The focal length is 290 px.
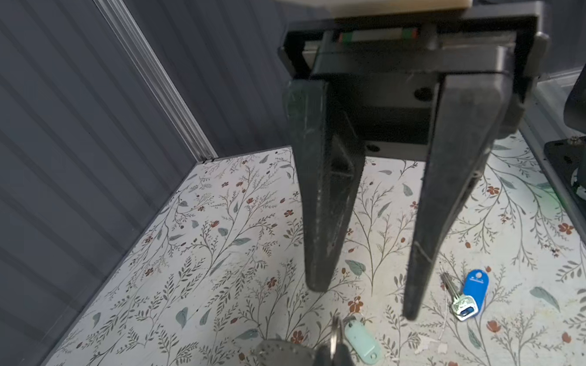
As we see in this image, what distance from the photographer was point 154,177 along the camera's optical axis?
28.61 inches

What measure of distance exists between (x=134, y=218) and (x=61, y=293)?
174 millimetres

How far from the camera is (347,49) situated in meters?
0.114

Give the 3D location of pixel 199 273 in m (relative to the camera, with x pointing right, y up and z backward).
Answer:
(-0.143, -0.134, -0.482)

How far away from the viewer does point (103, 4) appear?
65.9 centimetres

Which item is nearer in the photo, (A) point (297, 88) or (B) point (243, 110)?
(A) point (297, 88)

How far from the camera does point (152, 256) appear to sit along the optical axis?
0.563 m

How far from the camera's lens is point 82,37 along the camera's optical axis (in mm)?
625

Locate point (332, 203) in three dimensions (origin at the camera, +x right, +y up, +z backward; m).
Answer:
(0.020, -0.009, -0.140)

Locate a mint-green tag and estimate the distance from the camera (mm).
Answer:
(360, 342), 297 mm

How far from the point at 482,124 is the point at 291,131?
69 millimetres

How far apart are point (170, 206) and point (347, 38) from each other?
636 mm

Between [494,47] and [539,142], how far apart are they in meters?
0.440

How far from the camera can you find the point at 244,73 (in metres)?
0.691

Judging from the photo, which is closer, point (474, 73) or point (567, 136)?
point (474, 73)

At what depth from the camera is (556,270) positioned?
0.267m

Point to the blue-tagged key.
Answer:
[473,291]

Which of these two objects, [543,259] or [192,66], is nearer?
[543,259]

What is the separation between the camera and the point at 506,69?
0.275 ft
